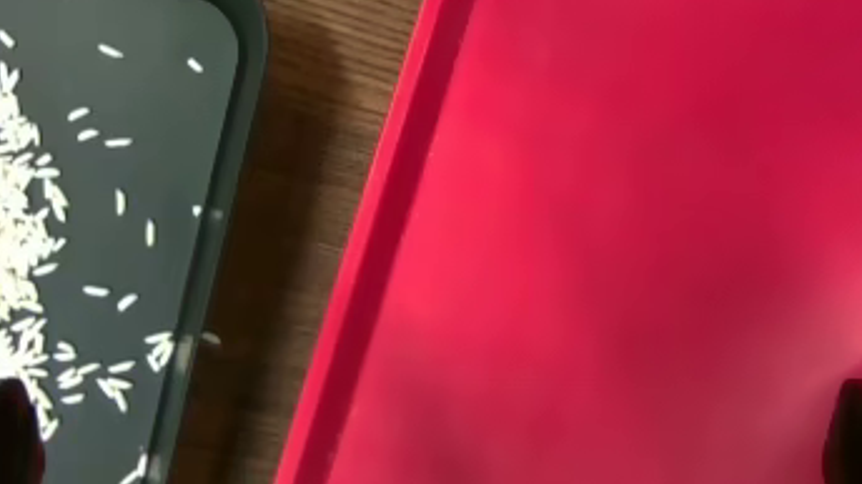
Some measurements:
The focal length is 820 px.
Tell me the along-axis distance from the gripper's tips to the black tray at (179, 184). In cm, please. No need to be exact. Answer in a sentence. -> Along the gripper's pointing direction, the black tray at (179, 184) lies ahead of the fingertips by 12 centimeters.
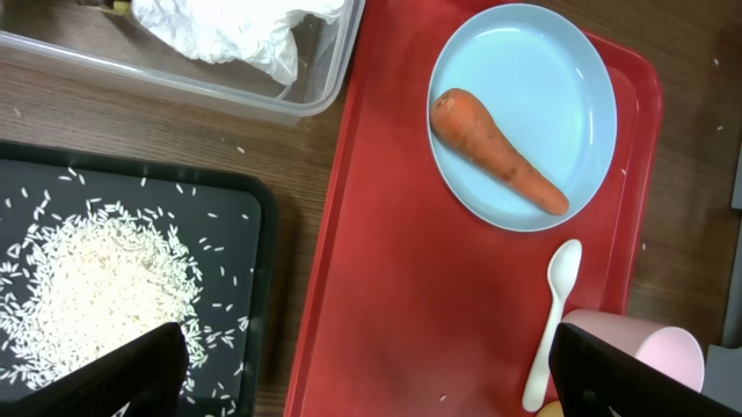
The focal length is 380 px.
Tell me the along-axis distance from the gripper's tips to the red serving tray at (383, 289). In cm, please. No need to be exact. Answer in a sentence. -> Along the gripper's pointing direction, the red serving tray at (383, 289) lies ahead of the fingertips by 17 centimeters.
